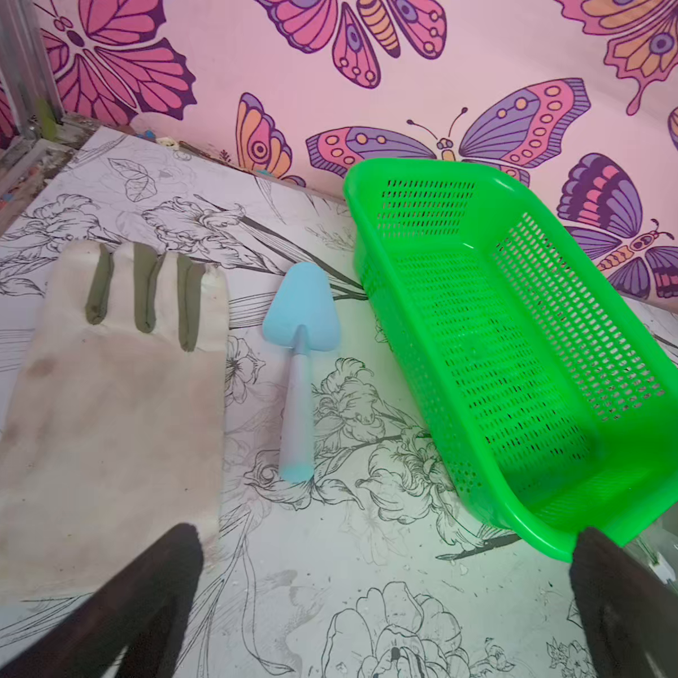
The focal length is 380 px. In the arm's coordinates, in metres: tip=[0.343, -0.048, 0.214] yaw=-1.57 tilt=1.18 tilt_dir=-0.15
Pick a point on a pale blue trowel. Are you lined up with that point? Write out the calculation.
Pale blue trowel: pixel (301, 326)
Going straight down, the gripper lands at: (279, 619)
Error right in the picture ~ -0.019 m, ignoring height (the point only appears right of the landing spot because of the viewpoint)
Error up in the picture ~ 0.211 m
Picture right, in the arm's axes = (cos(yaw), sin(yaw)) = (cos(-1.57), sin(-1.57)) = (0.001, -1.000)
Picture up, in the arm's axes = (-sin(yaw), cos(yaw)) = (1.000, 0.001)
Move = error right * picture right + error up * picture up = -0.019 * (0.001, -1.000) + 0.211 * (1.000, 0.001) = (0.211, 0.019) m
Goal = tip + move = (0.343, -0.048) + (0.211, 0.019) = (0.554, -0.029) m
Length of the move = sqrt(0.211**2 + 0.019**2) = 0.212 m
Lined up (within 0.02 m)? 0.212 >= 0.02, so no
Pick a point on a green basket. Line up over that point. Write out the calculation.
Green basket: pixel (573, 434)
Going straight down, the gripper lands at: (279, 619)
Error right in the picture ~ 0.282 m
Error up in the picture ~ 0.158 m
Picture right, in the arm's axes = (cos(yaw), sin(yaw)) = (cos(-1.57), sin(-1.57)) = (0.001, -1.000)
Picture up, in the arm's axes = (-sin(yaw), cos(yaw)) = (1.000, 0.001)
Move = error right * picture right + error up * picture up = 0.282 * (0.001, -1.000) + 0.158 * (1.000, 0.001) = (0.158, -0.282) m
Goal = tip + move = (0.343, -0.048) + (0.158, -0.282) = (0.501, -0.330) m
Length of the move = sqrt(0.158**2 + (-0.282)**2) = 0.323 m
Lined up before the move (within 0.02 m)? 0.323 >= 0.02, so no
